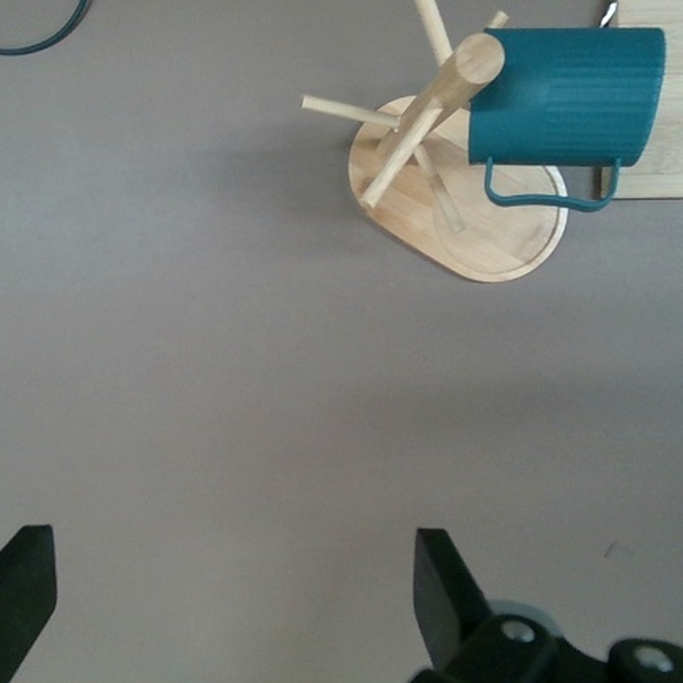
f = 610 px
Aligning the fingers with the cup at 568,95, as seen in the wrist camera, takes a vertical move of 7.1 inches up.
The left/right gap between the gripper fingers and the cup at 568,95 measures 7.0 inches right.
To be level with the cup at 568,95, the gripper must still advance 7.7 inches.
